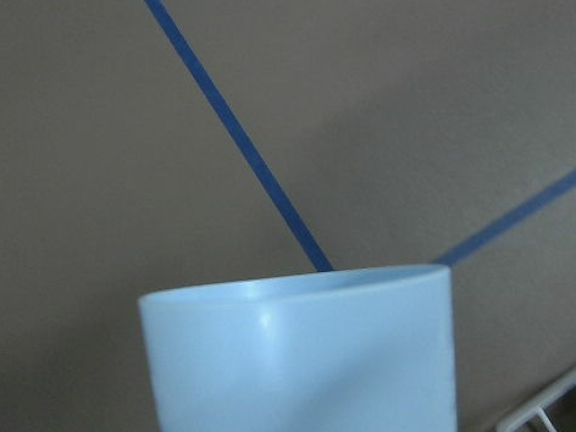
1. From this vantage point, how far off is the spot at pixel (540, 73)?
About 41.7 cm
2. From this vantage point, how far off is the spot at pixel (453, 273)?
About 38.4 cm
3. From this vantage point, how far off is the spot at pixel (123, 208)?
About 36.8 cm
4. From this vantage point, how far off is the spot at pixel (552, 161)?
About 40.5 cm
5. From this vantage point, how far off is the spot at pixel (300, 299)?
About 11.2 cm
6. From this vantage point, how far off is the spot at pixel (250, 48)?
About 39.7 cm
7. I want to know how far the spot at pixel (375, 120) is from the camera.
About 39.7 cm
